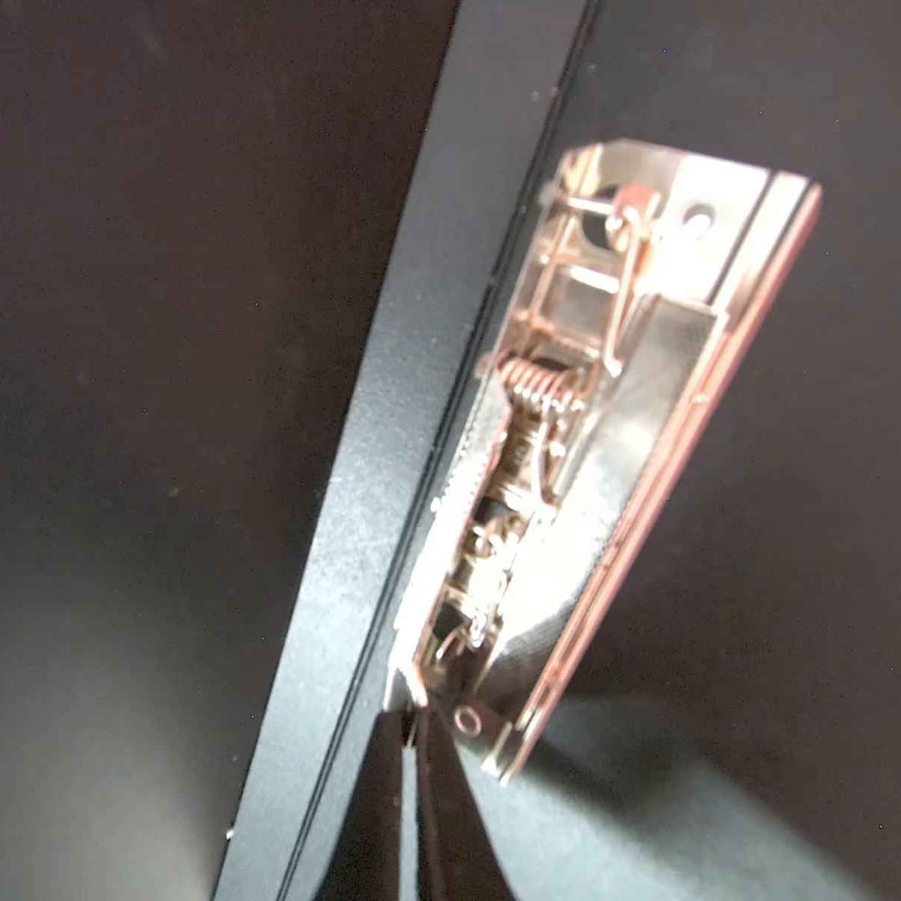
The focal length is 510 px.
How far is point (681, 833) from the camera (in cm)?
8.4
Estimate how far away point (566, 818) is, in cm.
9.3
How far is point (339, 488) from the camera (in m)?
0.11
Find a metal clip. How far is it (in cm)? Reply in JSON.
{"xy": [668, 236], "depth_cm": 7.3}
